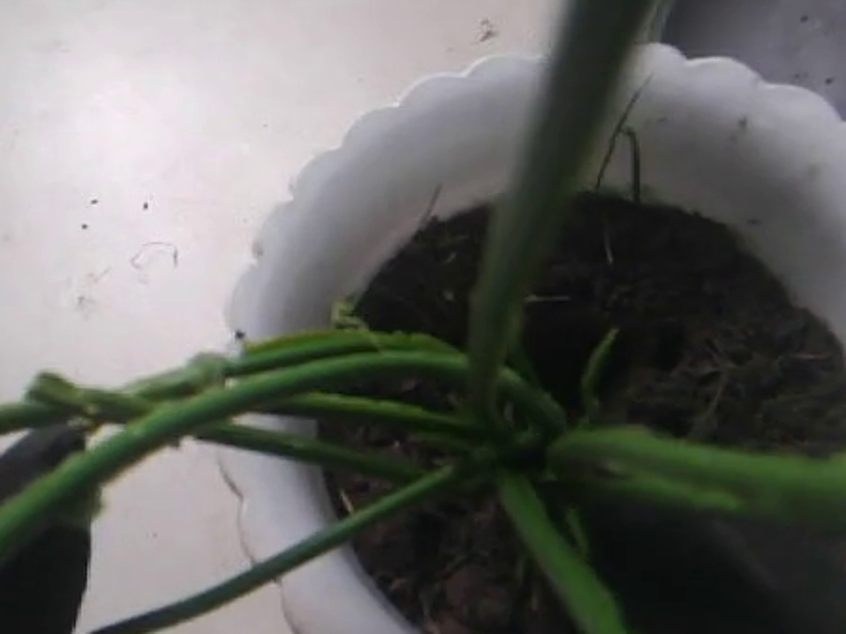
Compared with the jaws, is the pot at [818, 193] on the left or the right?
right

Compared with the jaws, is the crumbly soil on the left or the right?
right

How much further along its pointing direction must the tool tip go to reach the level of the pot?
about 53mm

What up/down adjustment of the end effector, in its own frame, centers it on the pot?
23mm up

